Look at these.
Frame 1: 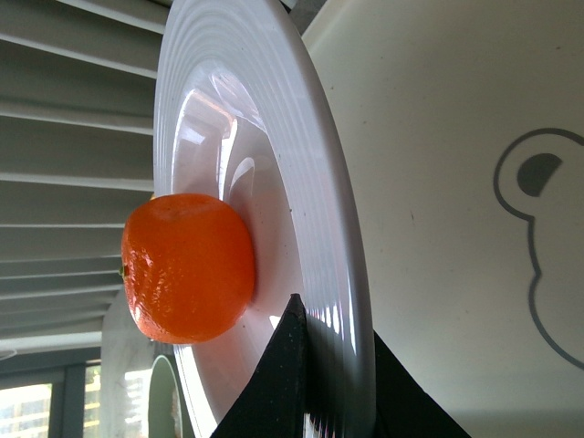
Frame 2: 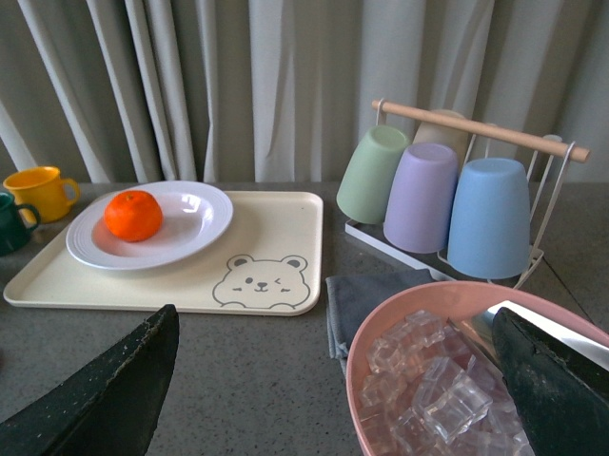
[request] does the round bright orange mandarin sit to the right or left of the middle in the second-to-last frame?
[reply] left
